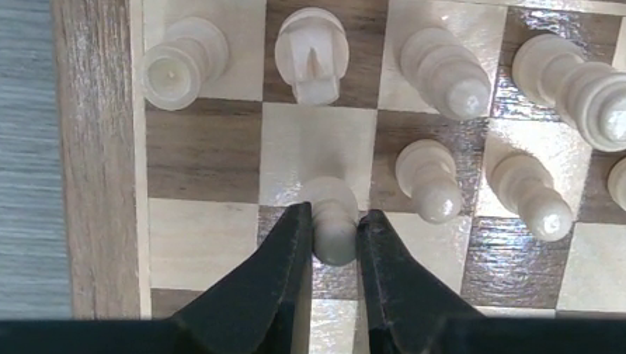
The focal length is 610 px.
### What's nearer the camera in this picture, the surface at x=235, y=242 or the surface at x=604, y=139?
A) the surface at x=604, y=139
B) the surface at x=235, y=242
A

### For this image, determine the depth of the surface at x=243, y=323.
A) 4 centimetres
B) 8 centimetres
C) 3 centimetres
D) 5 centimetres
B

### Given the surface at x=155, y=99 and the surface at x=520, y=190, return the one farther from the camera.
A) the surface at x=155, y=99
B) the surface at x=520, y=190
B

